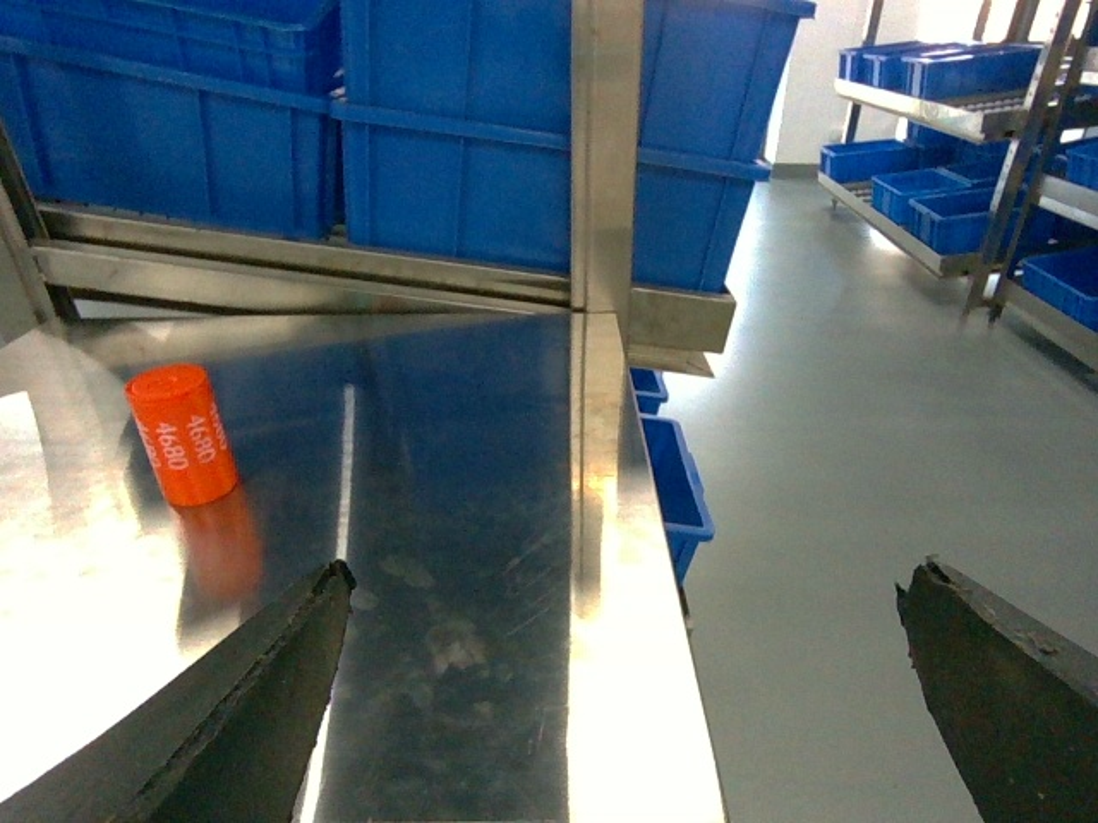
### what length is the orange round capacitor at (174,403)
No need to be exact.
92 millimetres, roughly.

